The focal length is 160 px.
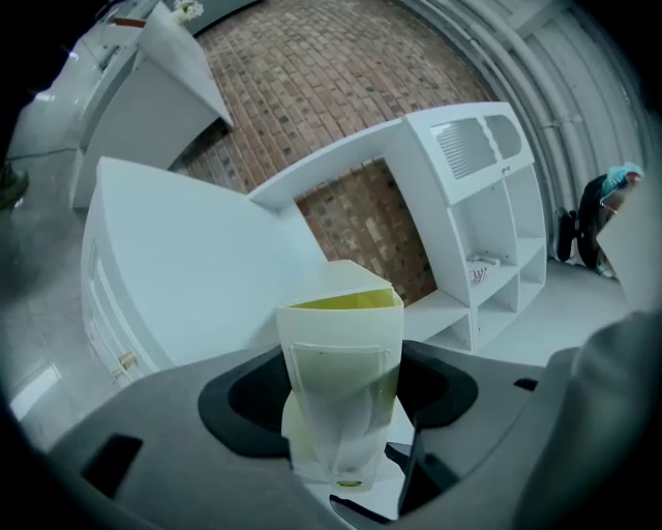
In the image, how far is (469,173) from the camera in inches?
13.82

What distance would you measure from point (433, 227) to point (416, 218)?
10.8cm

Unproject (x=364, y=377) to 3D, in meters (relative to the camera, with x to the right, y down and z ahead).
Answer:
(0.017, 0.065, 0.078)

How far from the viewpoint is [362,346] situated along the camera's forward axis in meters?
0.077

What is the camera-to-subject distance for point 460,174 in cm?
35.4

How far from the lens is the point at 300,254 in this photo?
629mm

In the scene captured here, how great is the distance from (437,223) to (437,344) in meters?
0.625

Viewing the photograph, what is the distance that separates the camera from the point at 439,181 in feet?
1.191

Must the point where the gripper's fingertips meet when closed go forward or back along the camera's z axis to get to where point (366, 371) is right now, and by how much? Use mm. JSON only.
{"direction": "back", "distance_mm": 32}

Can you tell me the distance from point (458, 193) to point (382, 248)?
0.400 m

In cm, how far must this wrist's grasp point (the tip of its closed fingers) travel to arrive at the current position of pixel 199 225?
25.4

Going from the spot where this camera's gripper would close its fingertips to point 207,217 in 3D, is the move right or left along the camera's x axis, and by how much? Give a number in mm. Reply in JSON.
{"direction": "left", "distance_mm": 219}

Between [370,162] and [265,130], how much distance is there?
1.716ft

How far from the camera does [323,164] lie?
419mm

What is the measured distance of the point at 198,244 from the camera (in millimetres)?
179

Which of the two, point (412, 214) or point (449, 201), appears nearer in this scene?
point (449, 201)

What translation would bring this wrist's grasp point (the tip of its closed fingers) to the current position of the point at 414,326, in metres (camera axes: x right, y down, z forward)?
(0.310, 0.200, 0.460)

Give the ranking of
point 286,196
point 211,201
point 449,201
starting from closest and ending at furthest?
point 211,201 < point 449,201 < point 286,196

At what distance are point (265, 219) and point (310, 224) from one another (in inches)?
10.33

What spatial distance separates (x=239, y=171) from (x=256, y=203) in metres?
0.391

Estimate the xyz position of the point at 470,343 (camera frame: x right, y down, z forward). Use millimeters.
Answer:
(591, 349, 519)

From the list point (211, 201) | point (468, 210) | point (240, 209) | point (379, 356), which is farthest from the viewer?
point (468, 210)

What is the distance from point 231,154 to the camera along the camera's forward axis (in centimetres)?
59.7

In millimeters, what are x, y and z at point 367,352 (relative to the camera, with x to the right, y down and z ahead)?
(17, 47, 77)

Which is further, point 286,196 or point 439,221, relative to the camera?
point 286,196

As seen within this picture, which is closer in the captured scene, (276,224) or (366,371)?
(366,371)

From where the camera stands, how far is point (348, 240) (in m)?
0.701
